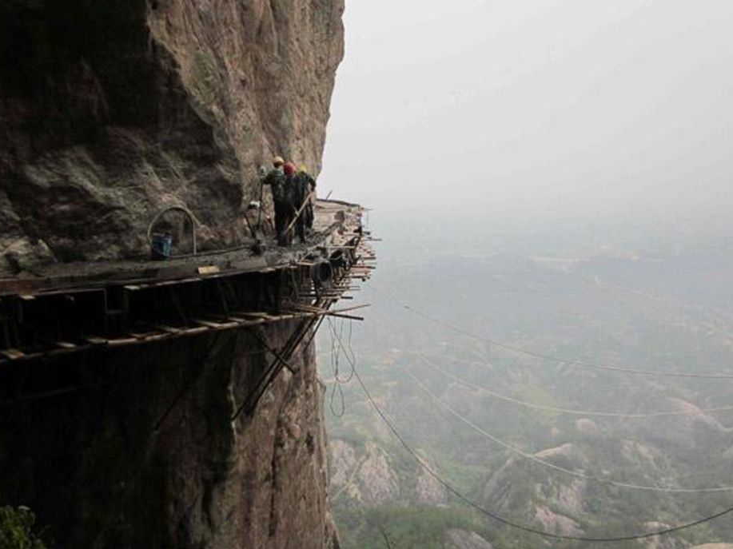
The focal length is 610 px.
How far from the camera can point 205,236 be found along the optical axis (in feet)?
33.1

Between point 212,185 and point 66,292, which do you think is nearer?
point 66,292

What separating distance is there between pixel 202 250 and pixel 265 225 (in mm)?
2635

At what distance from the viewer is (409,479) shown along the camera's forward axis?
215 ft

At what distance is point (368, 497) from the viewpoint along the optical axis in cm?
5813

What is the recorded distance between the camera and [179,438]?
30.0 ft

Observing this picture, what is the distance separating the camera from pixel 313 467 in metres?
15.4

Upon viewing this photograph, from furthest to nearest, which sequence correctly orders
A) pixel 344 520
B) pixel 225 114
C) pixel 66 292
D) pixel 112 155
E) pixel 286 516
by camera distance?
pixel 344 520 > pixel 286 516 > pixel 225 114 > pixel 112 155 > pixel 66 292

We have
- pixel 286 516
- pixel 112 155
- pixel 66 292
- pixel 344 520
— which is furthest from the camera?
pixel 344 520

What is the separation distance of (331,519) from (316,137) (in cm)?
1236

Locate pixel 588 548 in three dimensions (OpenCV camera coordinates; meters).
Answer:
(16.53, 20.44, 46.16)

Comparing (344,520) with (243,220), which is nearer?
(243,220)

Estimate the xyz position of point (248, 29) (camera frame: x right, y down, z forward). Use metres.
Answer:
(-2.25, -4.69, 11.69)

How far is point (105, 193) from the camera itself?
8.55 meters

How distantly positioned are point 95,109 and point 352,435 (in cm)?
6923

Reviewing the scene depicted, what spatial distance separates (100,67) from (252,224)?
421 cm

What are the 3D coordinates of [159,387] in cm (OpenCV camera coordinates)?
(-306, 166, 897)

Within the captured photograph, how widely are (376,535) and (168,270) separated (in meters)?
41.8

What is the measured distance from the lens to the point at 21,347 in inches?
283

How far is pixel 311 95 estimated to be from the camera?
1716 cm

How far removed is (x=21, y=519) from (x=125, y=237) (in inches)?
159

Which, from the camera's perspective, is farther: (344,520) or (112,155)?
(344,520)

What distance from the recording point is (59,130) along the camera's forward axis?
8129 mm
